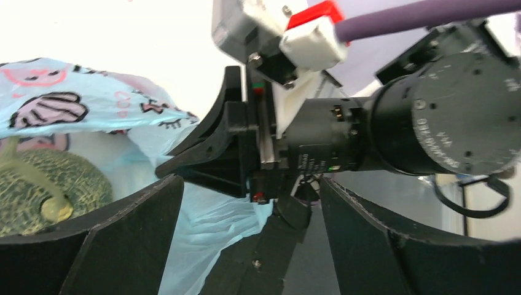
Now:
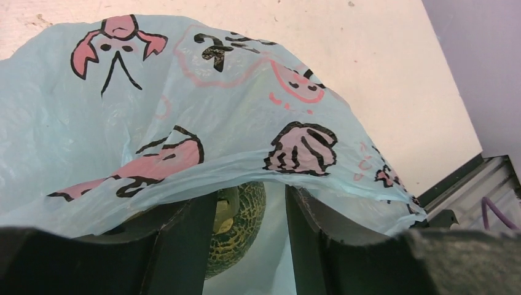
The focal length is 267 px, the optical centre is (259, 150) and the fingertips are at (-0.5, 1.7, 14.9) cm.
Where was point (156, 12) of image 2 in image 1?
out of view
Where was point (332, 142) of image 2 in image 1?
[75, 99]
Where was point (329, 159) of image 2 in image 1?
[78, 110]
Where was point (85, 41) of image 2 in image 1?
out of view
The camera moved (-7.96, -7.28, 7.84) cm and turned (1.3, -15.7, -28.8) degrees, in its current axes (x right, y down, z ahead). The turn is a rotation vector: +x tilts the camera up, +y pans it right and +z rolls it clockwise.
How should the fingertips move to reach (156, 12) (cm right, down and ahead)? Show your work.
Match in image 1: out of view, so can't triangulate
Depth ≈ 29.3 cm
Right of the camera ≈ -11.3 cm
Down from the camera ≈ -15.4 cm
From the fingertips = (right, down, depth) - fingertips = (-11.3, -15.4, 29.3) - (-0.5, 1.7, 14.9) = (-10.8, -17.1, 14.4) cm
Would closing now pinch that exact spot? no
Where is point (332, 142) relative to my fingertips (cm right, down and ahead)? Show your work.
Match in image 1: (75, 99)
Lens distortion: small
Without the rotation = (75, 99) rotated by (-1.3, 15.7, 28.8) degrees = (204, 55)
Parallax in x = 204 - 332 = -128 px
Pixels from centre = 204 - 259 = -55 px
Depth = (focal length * move right - pixels from centre * move ahead) / parallax = (267 * (-7.96) - (-55) * 7.84) / (-128) = (-2125.32 - (-431.2)) / (-128) = -1694.12 / (-128) = 13.2 cm
Right of the camera = (x - centre x) * depth / focal length = (332 - 259) * 13.2 / 267 = 3.6 cm
Down from the camera = (y - centre y) * depth / focal length = (142 - 150) * 13.2 / 267 = -0.4 cm
From the fingertips = (right, down, depth) - fingertips = (3.6, -0.4, 13.2) - (-0.5, 1.7, 14.9) = (4.1, -2.1, -1.7) cm
Would closing now pinch that exact spot? no
